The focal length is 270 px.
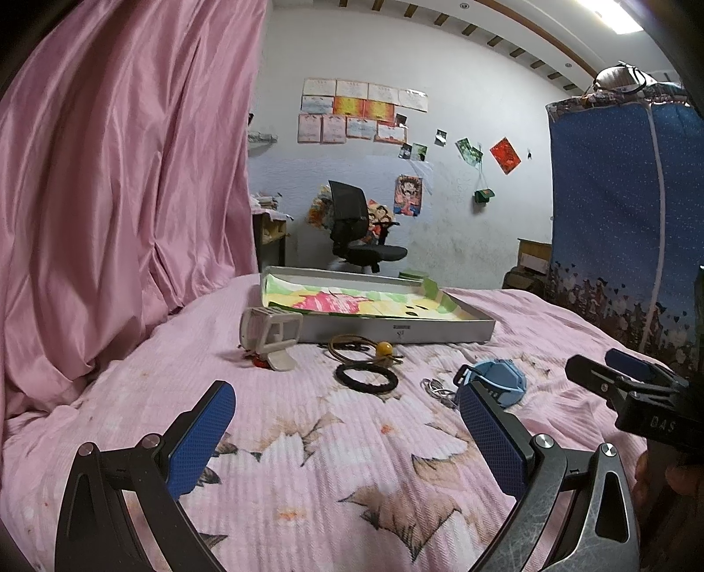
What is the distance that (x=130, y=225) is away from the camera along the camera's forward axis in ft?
1.18

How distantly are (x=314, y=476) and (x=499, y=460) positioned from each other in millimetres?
91

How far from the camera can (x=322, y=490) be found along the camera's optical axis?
0.361 ft

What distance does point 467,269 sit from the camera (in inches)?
96.31

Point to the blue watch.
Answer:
[499, 380]

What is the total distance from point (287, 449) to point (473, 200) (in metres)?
2.69

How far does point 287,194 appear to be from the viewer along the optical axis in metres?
2.08

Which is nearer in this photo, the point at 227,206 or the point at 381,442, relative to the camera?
the point at 381,442

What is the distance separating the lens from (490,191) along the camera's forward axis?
2.15m

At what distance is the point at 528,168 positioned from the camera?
2191mm

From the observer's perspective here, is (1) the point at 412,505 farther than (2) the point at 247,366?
No

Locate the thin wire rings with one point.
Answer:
(436, 389)

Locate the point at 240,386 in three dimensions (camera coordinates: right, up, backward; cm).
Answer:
(-7.9, -5.9, -18.4)

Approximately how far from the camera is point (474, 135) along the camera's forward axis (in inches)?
80.88

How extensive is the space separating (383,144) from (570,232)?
166.8cm

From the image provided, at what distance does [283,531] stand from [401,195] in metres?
2.41

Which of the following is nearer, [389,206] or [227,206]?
[227,206]

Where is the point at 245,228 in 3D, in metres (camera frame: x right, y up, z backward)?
(-0.414, 0.315, -1.010)

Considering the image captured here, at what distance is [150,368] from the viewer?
7.28 inches
